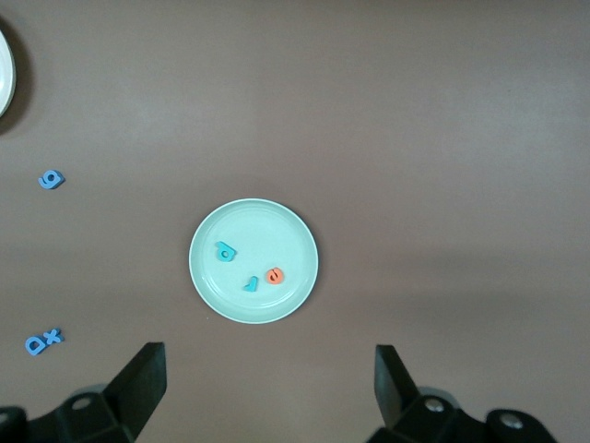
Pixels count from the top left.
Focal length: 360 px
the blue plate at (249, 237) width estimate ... 19.7 centimeters
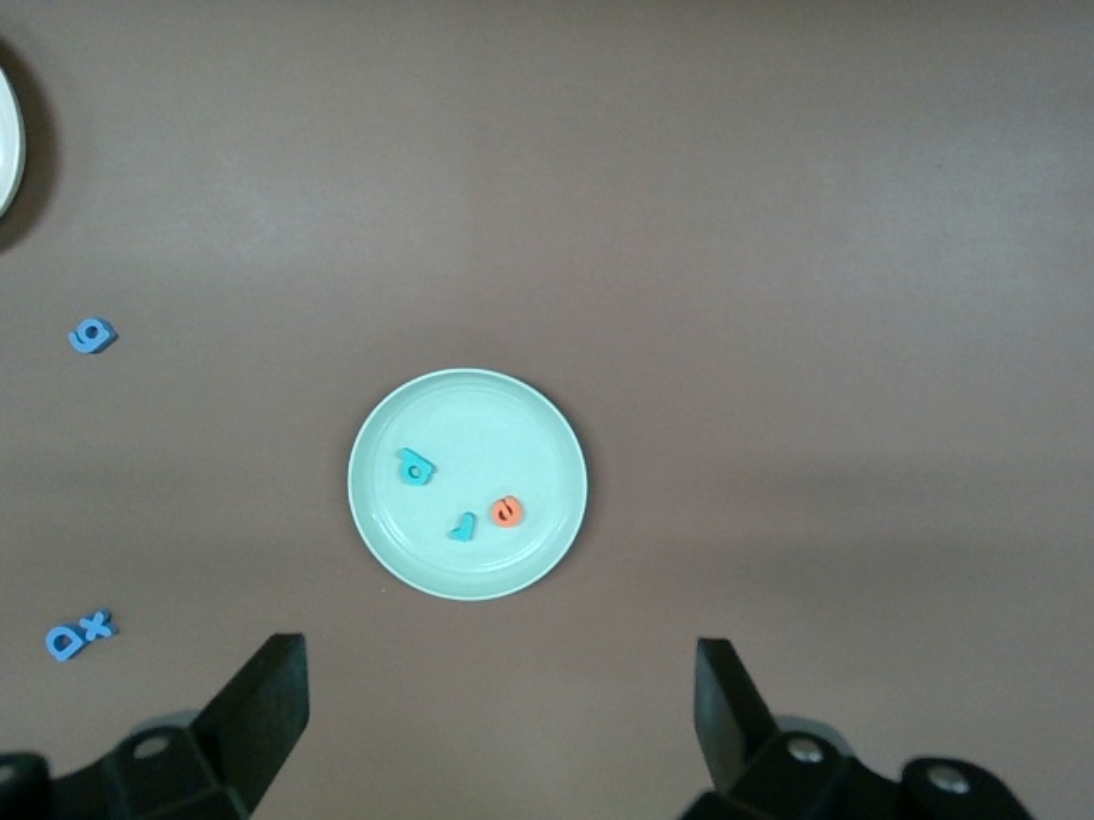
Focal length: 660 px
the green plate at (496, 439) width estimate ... 19.9 centimeters
